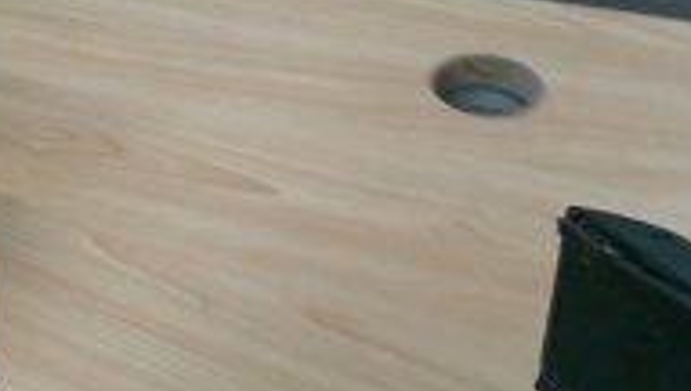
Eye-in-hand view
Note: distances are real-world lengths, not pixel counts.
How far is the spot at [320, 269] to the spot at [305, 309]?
0.020 m.
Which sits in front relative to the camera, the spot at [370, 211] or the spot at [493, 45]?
The spot at [370, 211].
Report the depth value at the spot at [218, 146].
0.339 m.
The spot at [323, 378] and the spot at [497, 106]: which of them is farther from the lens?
The spot at [497, 106].
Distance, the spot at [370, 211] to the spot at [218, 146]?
0.074 m.
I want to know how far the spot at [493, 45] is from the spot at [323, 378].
0.212 m.
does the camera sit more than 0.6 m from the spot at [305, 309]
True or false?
False.
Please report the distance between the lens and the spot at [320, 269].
0.290 m.
